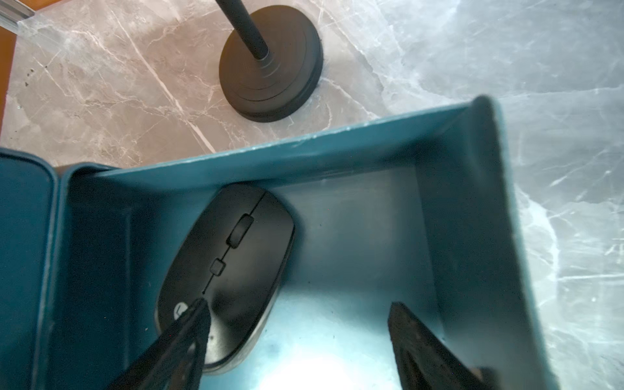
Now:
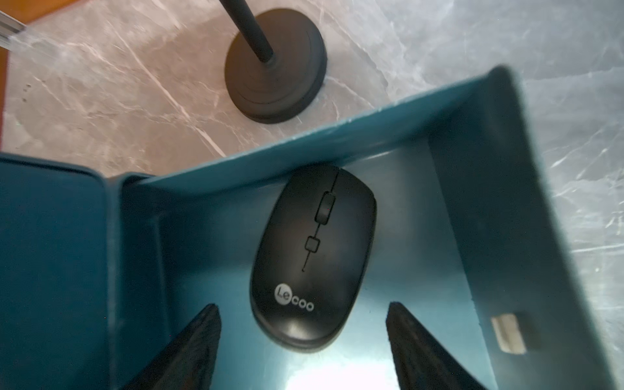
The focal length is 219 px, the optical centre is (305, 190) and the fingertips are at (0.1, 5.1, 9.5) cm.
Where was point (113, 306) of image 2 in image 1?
[44, 307]
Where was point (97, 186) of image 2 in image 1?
[44, 176]
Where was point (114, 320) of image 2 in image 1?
[43, 321]
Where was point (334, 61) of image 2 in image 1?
[330, 62]
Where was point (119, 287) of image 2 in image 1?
[51, 285]
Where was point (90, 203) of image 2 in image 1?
[34, 193]
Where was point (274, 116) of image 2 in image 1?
[266, 114]
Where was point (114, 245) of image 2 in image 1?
[53, 240]
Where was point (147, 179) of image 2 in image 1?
[104, 172]
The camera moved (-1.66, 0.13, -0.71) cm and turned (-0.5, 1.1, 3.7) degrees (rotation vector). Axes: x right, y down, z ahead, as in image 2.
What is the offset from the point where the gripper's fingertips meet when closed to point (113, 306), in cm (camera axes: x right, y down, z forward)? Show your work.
Same point in image 1: (44, 307)
Lens distortion: small
With the camera's turn undone = (44, 307) rotated by (0.5, -1.1, -3.7) degrees = (43, 324)
Shift in x = 43 - 113 = -70 px
Pixels from centre = 43 - 305 = -262 px
Depth = (focal length * move right - pixels from centre * move ahead) / shift = (219 * (-1.66) - (-262) * (-0.71)) / (-70) = (-363.54 - 186.02) / (-70) = -549.56 / (-70) = 7.9 cm
Right of the camera: about -6.9 cm
Down from the camera: about 3.9 cm
Offset = (right, down, depth) - fingertips = (-6.9, 3.9, 7.9) - (0.1, 5.1, 9.5) = (-7.0, -1.2, -1.6) cm
Between the fingers? no
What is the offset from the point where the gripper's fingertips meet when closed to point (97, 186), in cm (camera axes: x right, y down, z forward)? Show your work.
Same point in image 1: (44, 176)
Lens distortion: small
With the camera's turn undone = (44, 176) rotated by (0.5, -1.1, -3.7) degrees = (33, 191)
Shift in x = 33 - 97 = -64 px
Pixels from centre = 33 - 305 = -272 px
Depth = (focal length * move right - pixels from centre * move ahead) / shift = (219 * (-1.66) - (-272) * (-0.71)) / (-64) = (-363.54 - 193.12) / (-64) = -556.66 / (-64) = 8.7 cm
Right of the camera = (x - centre x) * depth / focal length = (97 - 305) * 8.7 / 219 = -8.3 cm
Down from the camera = (y - centre y) * depth / focal length = (186 - 190) * 8.7 / 219 = -0.2 cm
Offset = (right, down, depth) - fingertips = (-8.3, -0.2, 8.7) - (0.1, 5.1, 9.5) = (-8.4, -5.3, -0.8) cm
Between the fingers? no
